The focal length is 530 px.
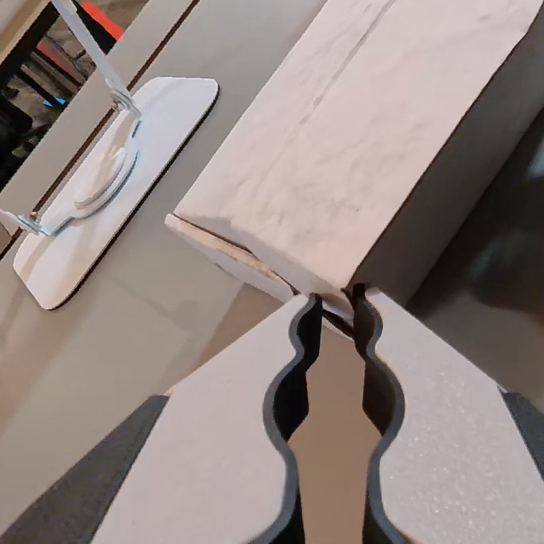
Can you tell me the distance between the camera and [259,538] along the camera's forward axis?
0.216 feet

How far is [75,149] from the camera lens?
61.7cm

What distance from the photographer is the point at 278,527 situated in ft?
0.221

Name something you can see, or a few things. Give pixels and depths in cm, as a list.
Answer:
- white mailer box (394, 101): 15.1 cm
- white stand (117, 189): 46.0 cm

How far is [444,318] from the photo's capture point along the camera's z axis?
7.46 inches
